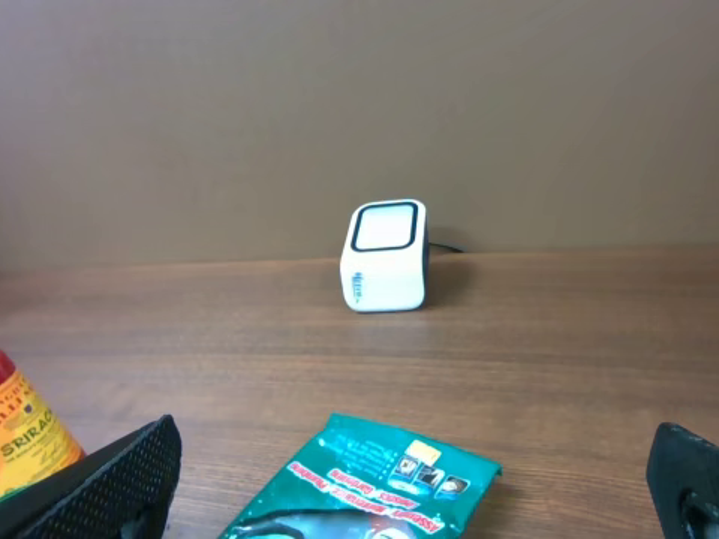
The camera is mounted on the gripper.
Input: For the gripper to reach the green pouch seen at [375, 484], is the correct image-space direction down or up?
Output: Down
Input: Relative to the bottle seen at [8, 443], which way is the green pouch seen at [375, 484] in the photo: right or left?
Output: Right
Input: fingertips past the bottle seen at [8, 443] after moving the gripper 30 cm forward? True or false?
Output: True
